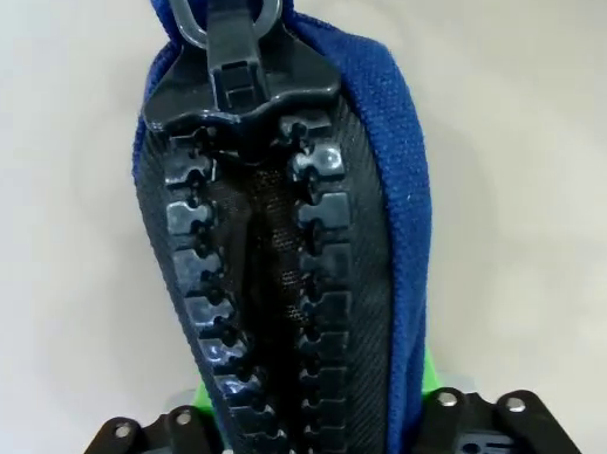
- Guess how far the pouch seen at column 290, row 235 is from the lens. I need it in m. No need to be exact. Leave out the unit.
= 0.07
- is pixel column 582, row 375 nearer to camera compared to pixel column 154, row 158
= No
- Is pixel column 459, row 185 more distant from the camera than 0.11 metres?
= Yes
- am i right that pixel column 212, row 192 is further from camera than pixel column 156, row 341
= No
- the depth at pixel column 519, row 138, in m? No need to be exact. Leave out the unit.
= 0.16
